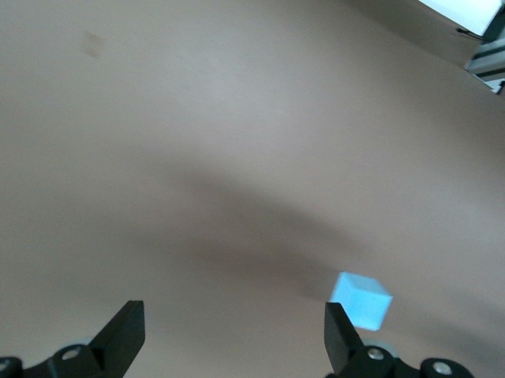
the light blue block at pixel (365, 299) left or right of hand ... Right
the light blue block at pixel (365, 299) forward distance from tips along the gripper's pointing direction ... 0.291 m
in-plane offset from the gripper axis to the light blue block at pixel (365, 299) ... Right: 0.179 m and down: 0.128 m
